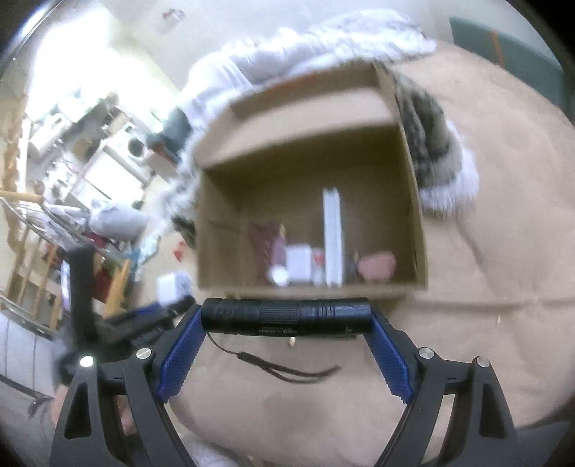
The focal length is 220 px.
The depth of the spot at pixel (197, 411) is 28.3 cm.
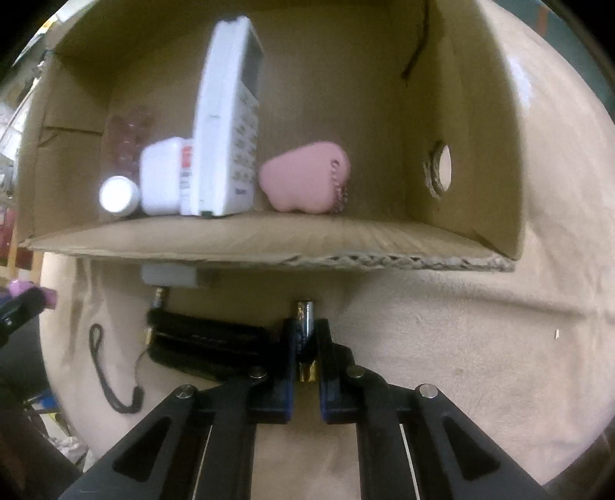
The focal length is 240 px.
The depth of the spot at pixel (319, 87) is 11.6 cm.
